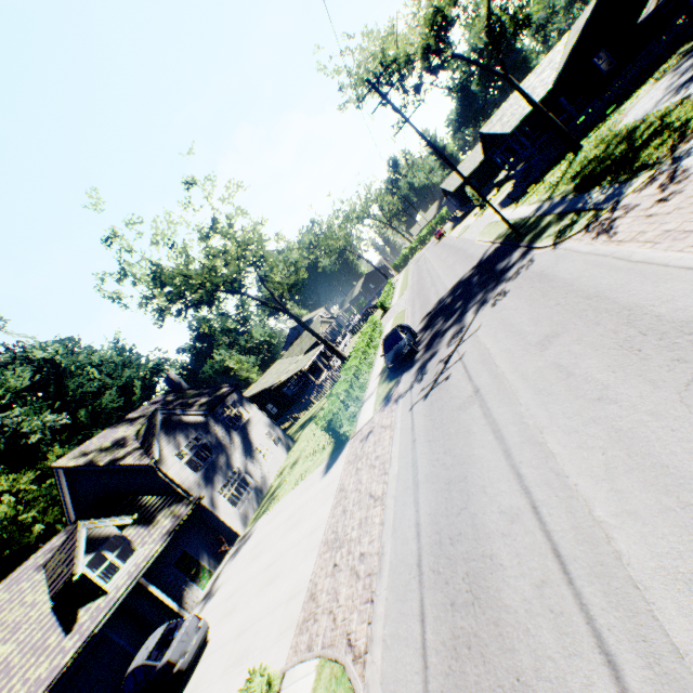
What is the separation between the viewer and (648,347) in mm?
6602

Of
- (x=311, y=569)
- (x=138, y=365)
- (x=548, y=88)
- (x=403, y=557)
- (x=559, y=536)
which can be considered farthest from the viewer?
(x=138, y=365)

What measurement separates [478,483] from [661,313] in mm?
5069

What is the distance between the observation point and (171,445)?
21859mm

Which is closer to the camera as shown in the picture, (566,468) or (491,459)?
(566,468)

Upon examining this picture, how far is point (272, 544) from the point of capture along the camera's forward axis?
50.4ft

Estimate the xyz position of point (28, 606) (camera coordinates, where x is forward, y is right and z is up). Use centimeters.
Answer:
(1506, -1382, -1132)

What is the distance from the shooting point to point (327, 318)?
5800 cm

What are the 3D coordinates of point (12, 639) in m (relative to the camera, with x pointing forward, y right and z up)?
(13.74, -13.25, -11.62)

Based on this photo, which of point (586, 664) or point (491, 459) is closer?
point (586, 664)

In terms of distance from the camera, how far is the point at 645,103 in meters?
19.7

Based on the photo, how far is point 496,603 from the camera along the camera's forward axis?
17.4 ft

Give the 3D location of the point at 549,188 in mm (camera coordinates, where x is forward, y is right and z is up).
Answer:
(23266, 13632, 10579)

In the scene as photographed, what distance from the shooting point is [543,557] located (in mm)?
5250

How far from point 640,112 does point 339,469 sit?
995 inches

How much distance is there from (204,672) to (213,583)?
23.9 ft

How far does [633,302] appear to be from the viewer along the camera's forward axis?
7879 millimetres

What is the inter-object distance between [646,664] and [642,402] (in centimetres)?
376

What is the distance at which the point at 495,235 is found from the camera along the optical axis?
84.8 feet

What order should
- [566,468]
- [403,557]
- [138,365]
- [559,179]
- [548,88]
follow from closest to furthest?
[566,468], [403,557], [559,179], [548,88], [138,365]

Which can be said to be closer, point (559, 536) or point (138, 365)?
point (559, 536)

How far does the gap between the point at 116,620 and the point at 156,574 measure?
221cm

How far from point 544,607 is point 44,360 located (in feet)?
202
